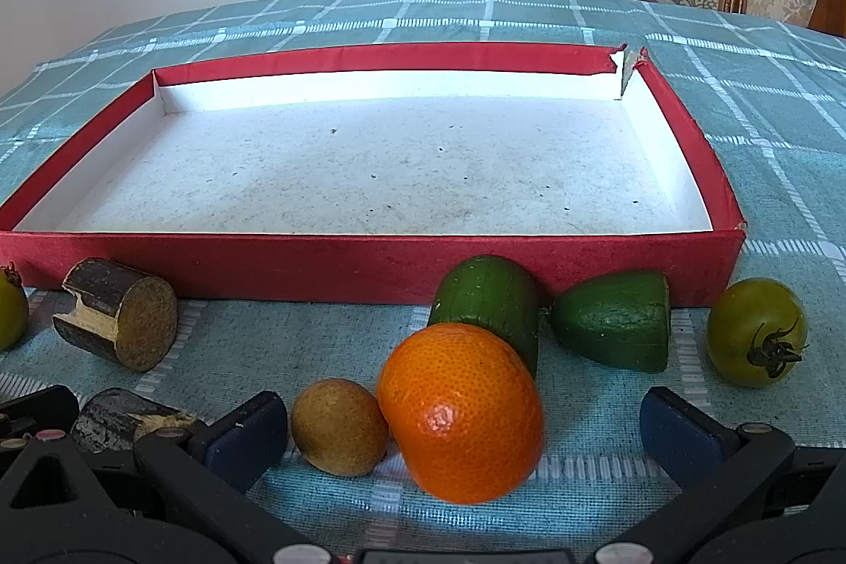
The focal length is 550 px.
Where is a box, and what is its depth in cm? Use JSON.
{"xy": [345, 173], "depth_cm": 25.7}
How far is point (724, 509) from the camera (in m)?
0.064
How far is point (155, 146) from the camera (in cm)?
29.1
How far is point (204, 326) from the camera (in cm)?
18.3
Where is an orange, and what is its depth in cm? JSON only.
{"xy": [455, 392], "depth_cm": 11.6}
